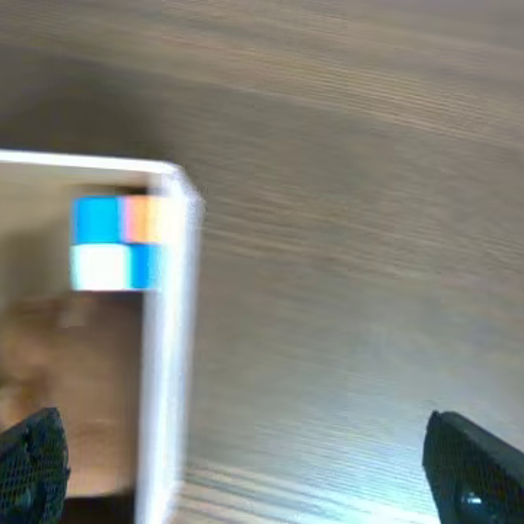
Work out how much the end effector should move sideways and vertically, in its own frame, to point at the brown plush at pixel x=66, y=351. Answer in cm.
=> Left 9.3 centimetres / down 6.8 centimetres
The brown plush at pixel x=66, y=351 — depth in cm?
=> 23.5 centimetres
